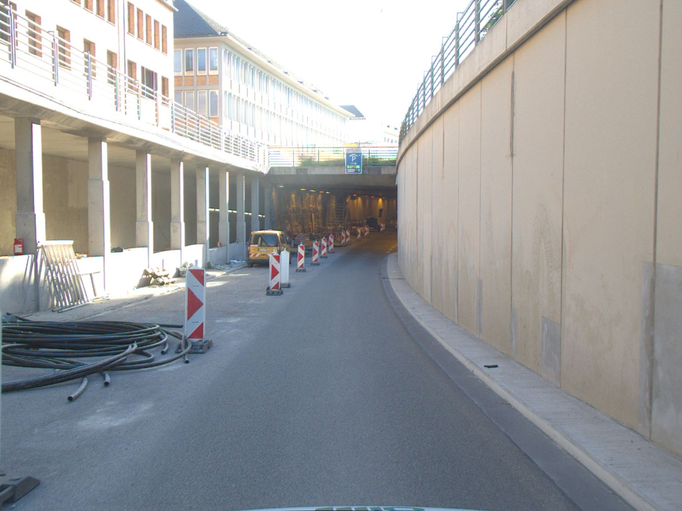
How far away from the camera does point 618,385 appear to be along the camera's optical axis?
6.01 metres

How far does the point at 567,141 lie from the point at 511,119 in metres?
2.38

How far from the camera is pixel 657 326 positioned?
17.4 ft

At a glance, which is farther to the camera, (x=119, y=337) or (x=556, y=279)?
(x=119, y=337)

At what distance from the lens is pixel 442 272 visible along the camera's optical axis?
1576 centimetres

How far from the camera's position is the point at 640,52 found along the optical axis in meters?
5.56

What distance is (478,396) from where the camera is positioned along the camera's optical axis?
7350 mm

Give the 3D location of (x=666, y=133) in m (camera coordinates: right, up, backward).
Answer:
(2.43, 0.87, -5.15)

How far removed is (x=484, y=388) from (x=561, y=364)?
88 centimetres

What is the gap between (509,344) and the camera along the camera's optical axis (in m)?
9.65

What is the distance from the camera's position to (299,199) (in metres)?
59.1

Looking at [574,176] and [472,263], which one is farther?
[472,263]

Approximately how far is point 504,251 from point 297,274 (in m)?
20.4

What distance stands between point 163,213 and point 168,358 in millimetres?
31811

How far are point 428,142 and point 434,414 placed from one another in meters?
12.7

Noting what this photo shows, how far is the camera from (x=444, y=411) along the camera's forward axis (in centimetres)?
674

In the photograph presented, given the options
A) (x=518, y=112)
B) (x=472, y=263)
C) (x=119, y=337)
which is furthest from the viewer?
(x=472, y=263)

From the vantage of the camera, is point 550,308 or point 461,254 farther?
point 461,254

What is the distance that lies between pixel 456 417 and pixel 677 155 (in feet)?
9.64

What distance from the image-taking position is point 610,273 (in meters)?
6.17

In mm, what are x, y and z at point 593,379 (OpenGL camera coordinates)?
(2389, -1118, -6558)

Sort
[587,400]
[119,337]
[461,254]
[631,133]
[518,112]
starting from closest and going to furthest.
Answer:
[631,133], [587,400], [518,112], [119,337], [461,254]

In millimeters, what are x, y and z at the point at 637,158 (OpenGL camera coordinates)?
(2412, 753, -5623)
